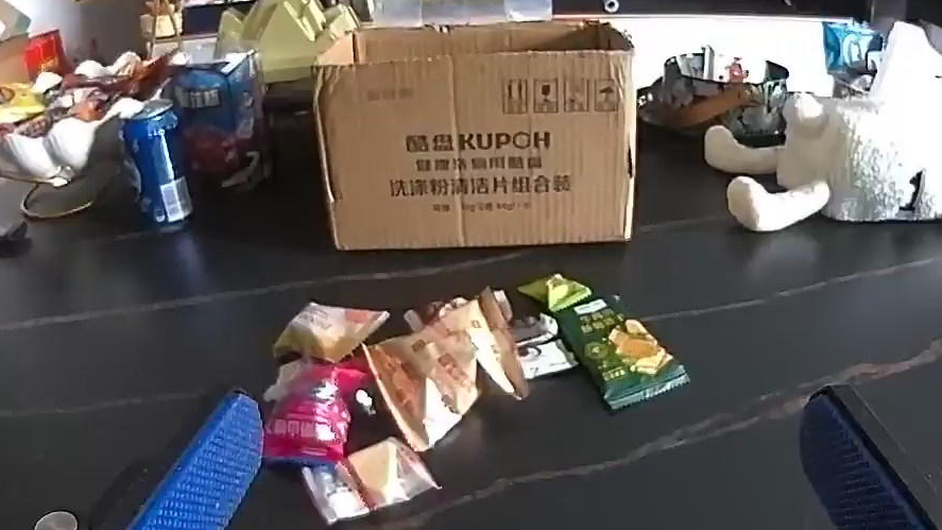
<question>From the camera's point of view, is the green packet near [622, 353] or the open cardboard box farther away?</question>
<answer>The open cardboard box.</answer>
<question>What's the distance from my viewpoint to the white plush toy? Use centimetres.</question>
<answer>~49.5 cm.</answer>
<question>Which is farther from the spot the photo was taken from, the white snack bowl or the pink packet near [310, 424]?</question>
<answer>The white snack bowl.</answer>
<question>distance from camera to the dark table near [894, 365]? Use centimetres.</question>
<answer>~35.7 cm.</answer>
